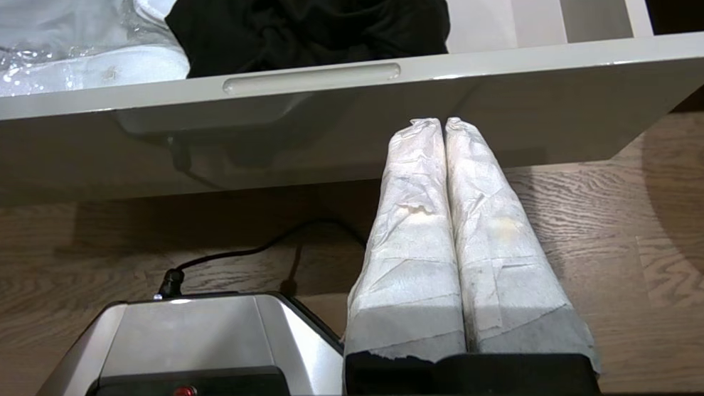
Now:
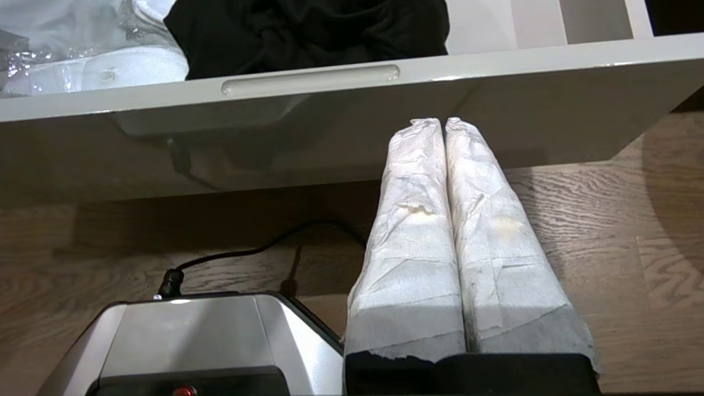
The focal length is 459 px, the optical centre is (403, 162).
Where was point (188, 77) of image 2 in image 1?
[189, 76]
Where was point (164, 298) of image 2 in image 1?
[164, 298]
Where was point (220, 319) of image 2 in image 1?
[221, 319]
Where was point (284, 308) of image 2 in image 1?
[284, 308]
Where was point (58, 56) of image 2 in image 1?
[59, 55]
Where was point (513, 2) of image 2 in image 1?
[514, 1]
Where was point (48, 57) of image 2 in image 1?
[49, 56]
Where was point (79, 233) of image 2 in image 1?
[79, 232]
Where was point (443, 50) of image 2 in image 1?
[444, 49]
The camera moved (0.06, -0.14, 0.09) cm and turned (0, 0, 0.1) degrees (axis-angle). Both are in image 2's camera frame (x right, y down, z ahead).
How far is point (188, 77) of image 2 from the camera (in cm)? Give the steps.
Match in image 1: (189, 76)
Lens distortion: small
Without the rotation = (189, 76) rotated by (0, 0, -0.1) degrees = (189, 76)
Shift in x = 189 - 188 = 1 px, too small to triangulate
Estimated depth ~ 46.7 cm
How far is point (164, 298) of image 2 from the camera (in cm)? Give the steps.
Match in image 1: (164, 298)
Lens distortion: small
Without the rotation = (164, 298) rotated by (0, 0, -0.1) degrees = (164, 298)
Shift in x = 164 - 164 = 0 px, too small to triangulate
Estimated depth ~ 64.0 cm
